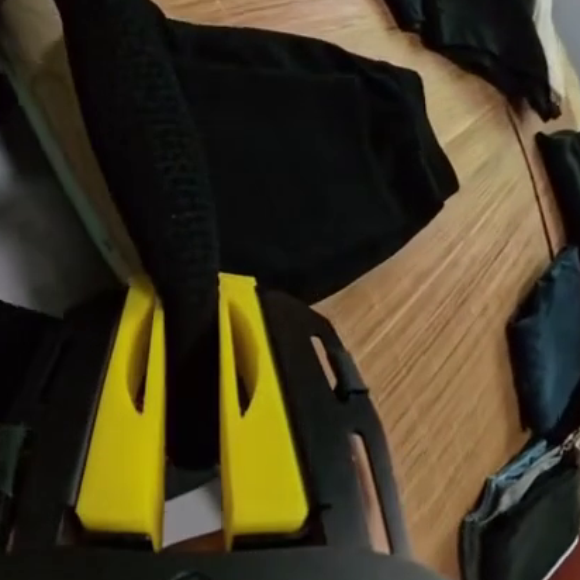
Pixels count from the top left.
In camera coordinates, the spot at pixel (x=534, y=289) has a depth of 86.6 centimetres.
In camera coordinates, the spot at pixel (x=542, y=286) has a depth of 78.9 centimetres.
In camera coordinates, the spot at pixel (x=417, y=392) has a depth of 62.5 centimetres.
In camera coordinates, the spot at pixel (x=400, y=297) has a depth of 59.9 centimetres.
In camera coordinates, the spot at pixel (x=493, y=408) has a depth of 77.8 centimetres.
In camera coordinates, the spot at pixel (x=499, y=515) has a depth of 69.5 centimetres.
